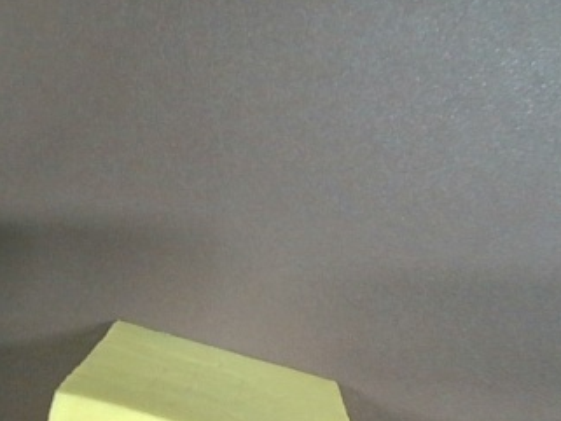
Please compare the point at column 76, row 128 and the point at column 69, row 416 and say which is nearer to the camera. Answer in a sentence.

The point at column 69, row 416 sits closer.

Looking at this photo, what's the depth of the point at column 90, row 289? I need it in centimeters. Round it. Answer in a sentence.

I'd estimate 18 centimeters.

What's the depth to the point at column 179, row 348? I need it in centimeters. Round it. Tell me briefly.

Close to 17 centimeters.

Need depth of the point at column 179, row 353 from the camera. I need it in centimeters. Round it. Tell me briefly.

About 17 centimeters from the camera.

